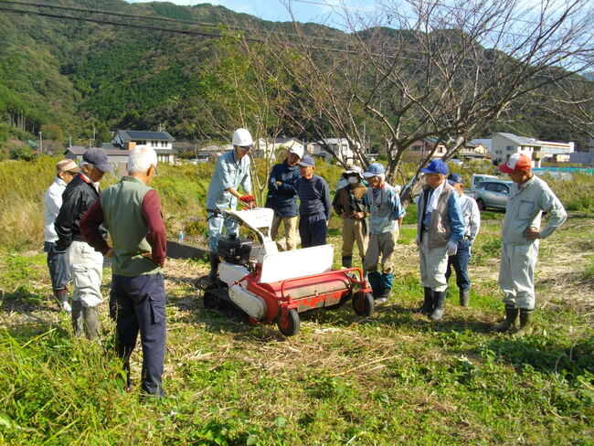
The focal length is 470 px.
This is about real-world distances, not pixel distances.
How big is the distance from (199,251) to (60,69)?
240ft

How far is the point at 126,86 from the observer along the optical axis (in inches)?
2067

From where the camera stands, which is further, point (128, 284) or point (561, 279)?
point (561, 279)

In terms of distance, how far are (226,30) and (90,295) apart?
7.62m

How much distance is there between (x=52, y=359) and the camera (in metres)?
3.27

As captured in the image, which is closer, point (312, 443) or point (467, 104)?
point (312, 443)

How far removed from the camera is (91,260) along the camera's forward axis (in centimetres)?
405

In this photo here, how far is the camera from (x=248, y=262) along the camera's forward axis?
201 inches

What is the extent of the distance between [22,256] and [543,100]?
33.8 feet

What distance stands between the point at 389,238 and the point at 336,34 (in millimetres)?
4599

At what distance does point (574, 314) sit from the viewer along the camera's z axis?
547cm

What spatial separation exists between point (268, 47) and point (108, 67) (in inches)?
2486

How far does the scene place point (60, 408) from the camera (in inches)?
109

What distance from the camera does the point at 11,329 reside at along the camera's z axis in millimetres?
4391

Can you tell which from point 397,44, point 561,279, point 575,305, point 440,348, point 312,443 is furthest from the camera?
point 397,44

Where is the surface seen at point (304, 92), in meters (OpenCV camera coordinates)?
(0.14, -2.38, 8.59)

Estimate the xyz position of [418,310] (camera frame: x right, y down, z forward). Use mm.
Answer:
(1415, 1020, 5480)

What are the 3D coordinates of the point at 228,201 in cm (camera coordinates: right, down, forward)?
(-88, -27, 600)

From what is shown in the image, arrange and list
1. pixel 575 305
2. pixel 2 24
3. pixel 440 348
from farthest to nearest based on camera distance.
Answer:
pixel 2 24, pixel 575 305, pixel 440 348

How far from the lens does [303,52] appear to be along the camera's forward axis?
821 centimetres

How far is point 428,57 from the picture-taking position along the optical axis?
25.0 feet

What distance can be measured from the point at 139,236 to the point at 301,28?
659cm
